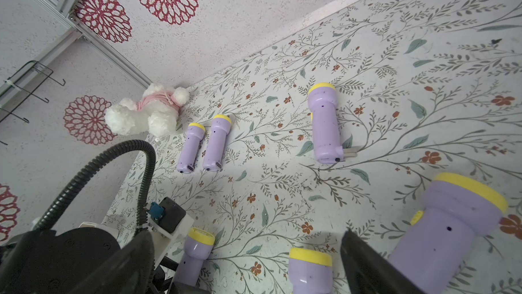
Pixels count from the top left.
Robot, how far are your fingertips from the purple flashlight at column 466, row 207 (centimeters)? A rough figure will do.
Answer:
18 cm
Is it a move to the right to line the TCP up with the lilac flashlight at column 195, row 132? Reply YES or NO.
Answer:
NO
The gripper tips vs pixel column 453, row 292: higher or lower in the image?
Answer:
higher
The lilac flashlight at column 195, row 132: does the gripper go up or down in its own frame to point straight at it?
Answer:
down
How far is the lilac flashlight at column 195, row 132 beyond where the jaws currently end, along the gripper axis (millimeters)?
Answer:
382 mm
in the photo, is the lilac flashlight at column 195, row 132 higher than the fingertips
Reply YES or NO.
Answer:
YES
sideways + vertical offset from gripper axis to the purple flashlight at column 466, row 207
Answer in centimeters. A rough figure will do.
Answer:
right: 17 cm, then down: 3 cm
